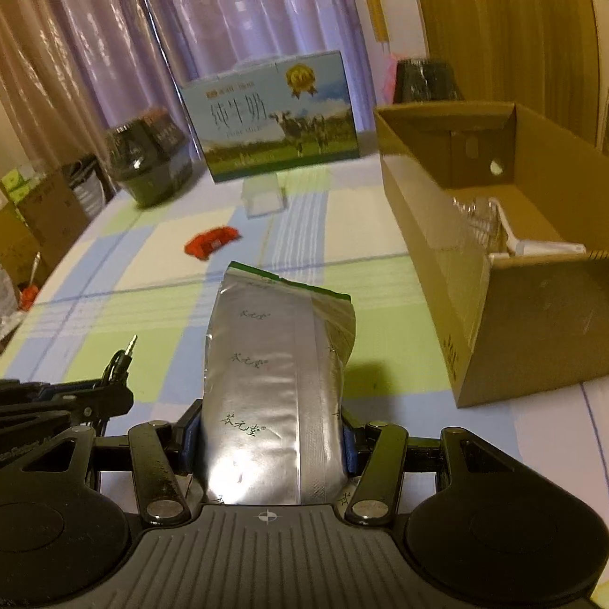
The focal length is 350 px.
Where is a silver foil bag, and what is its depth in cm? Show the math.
Location: (279, 341)
Edge pixels: (204, 381), (341, 390)
Apparent span = sqrt((341 - 204)^2 + (390 - 381)^2) = 137 px
True span: about 4.8 cm
Distance = focal length * true span / apparent span = 350 * 4.8 / 137 = 12.3 cm
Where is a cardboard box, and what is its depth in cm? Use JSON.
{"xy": [521, 324], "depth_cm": 15.7}
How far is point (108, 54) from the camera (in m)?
1.103
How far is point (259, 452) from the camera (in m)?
0.103
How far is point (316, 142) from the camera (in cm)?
53.5
